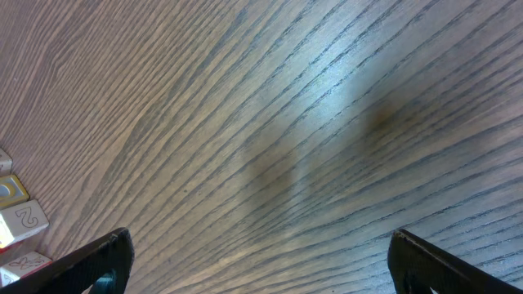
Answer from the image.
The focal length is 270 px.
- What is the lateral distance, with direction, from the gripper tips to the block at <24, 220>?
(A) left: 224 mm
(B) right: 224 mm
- A
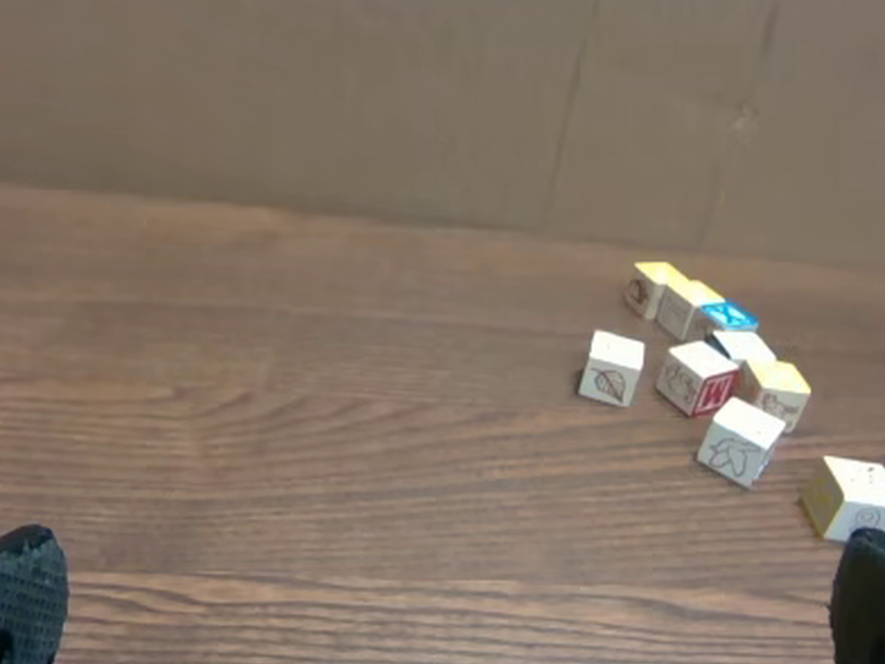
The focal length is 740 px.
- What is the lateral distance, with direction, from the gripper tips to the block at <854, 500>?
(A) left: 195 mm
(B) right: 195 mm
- B
